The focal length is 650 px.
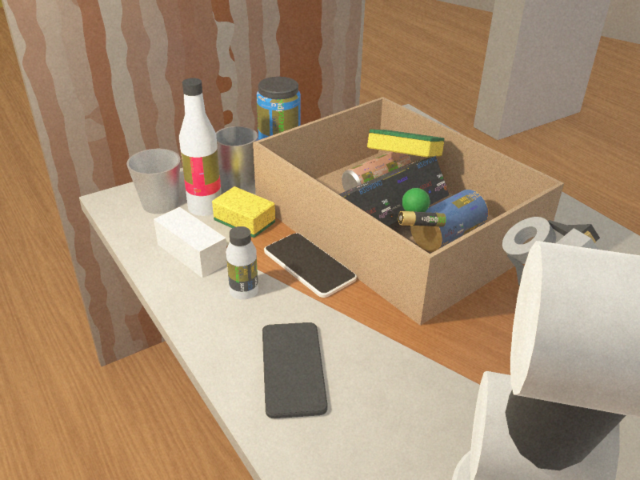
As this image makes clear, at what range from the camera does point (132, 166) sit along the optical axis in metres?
1.106

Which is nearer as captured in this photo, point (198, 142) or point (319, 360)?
point (319, 360)

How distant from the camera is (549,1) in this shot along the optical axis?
2431 millimetres

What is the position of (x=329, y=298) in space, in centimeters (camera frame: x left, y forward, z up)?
(-1.4, 95.3, -8.5)

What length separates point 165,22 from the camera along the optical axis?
129.6 centimetres

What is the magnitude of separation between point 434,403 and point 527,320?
0.407 m

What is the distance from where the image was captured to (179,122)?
1427mm

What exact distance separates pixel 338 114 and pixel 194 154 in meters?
0.283

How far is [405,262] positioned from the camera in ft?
2.896

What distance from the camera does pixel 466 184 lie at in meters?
1.145

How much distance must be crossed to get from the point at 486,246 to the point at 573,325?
0.553 meters

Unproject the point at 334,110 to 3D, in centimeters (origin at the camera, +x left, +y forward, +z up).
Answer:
(-3.6, 165.4, 33.1)

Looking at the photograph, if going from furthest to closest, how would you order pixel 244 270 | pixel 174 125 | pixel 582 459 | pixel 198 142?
1. pixel 174 125
2. pixel 198 142
3. pixel 244 270
4. pixel 582 459

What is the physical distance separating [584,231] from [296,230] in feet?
1.528

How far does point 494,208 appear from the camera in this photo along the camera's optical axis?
111.6 centimetres

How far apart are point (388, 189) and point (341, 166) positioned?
0.229 meters

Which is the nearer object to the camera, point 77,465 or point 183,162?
point 183,162

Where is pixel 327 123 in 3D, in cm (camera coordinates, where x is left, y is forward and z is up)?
(-1.4, 116.9, 21.0)

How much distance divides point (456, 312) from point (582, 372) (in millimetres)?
550

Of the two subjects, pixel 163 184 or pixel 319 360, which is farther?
pixel 163 184

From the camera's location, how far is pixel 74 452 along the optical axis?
1.457 meters

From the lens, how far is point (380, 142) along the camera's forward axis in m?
1.103

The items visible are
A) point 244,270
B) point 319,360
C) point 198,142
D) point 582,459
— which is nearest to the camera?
point 582,459
